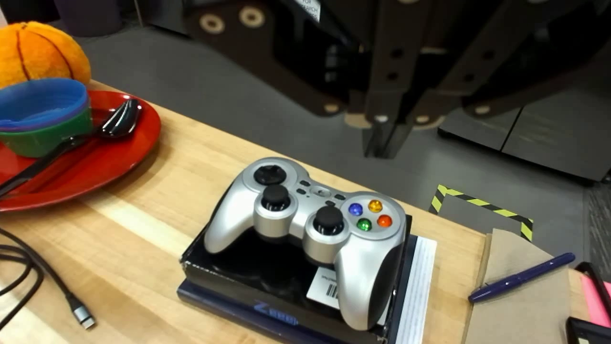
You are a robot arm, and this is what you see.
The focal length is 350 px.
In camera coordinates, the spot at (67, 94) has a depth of 39 centimetres.
